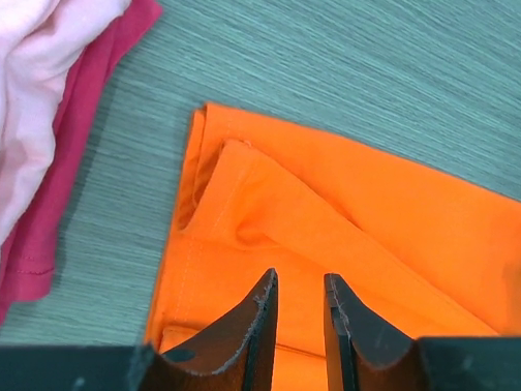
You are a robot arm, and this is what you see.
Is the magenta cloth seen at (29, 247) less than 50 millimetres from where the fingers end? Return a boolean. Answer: False
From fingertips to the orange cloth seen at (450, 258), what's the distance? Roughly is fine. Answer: Roughly 173 millimetres.
